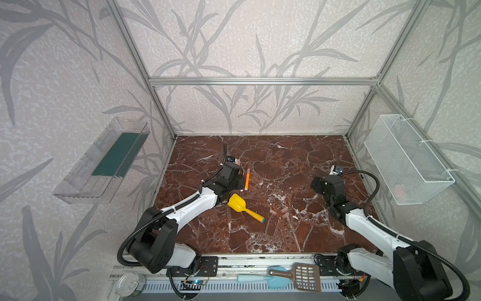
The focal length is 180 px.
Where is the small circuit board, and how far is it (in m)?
(195, 284), 0.714 m
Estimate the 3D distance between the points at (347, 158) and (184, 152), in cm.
99.9
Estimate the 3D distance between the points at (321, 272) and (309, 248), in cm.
9.3
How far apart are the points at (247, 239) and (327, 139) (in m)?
0.81
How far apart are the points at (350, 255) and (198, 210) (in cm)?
53.7
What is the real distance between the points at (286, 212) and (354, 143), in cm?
71.0
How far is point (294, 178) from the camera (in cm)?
103.5
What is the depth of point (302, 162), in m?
1.10
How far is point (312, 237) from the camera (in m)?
0.83
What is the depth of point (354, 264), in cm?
62.3
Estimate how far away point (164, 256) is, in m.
0.44
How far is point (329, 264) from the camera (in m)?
0.75
